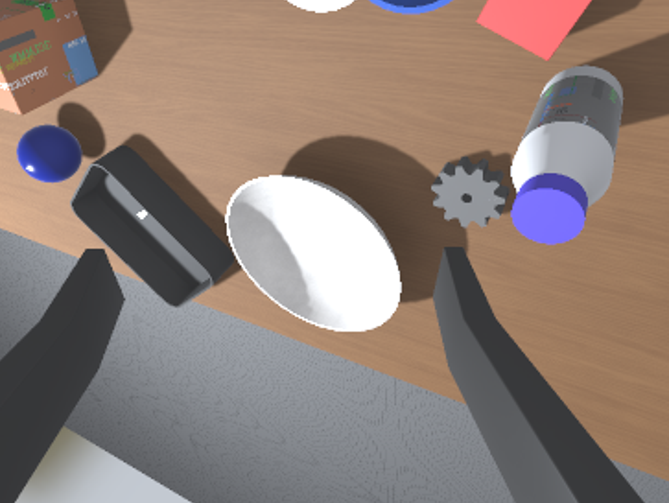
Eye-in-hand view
dist the bowl located at (x=314, y=253) to the gear located at (x=470, y=192): 190 millimeters.
depth of the bowl located at (x=314, y=253): 502 millimeters.
depth to the bottle located at (x=566, y=153): 228 millimeters.
the bottle located at (x=566, y=153) ↔ the surface at (x=378, y=81) distance: 165 millimeters.
line length the surface at (x=244, y=327) to the surface at (x=87, y=115): 1550 millimeters.
